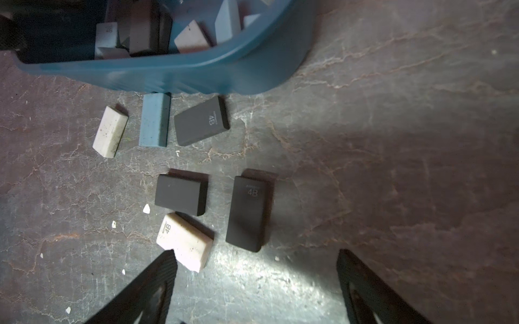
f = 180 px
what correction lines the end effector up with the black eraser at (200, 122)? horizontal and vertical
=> 4.4 centimetres to the left and 4.8 centimetres up
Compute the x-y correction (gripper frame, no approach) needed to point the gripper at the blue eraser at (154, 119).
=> 9.1 centimetres to the left and 4.5 centimetres up
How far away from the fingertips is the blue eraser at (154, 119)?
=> 13.9 centimetres
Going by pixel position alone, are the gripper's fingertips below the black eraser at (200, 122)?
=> yes
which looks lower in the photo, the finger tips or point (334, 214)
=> the finger tips
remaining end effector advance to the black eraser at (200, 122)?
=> 7.6 centimetres
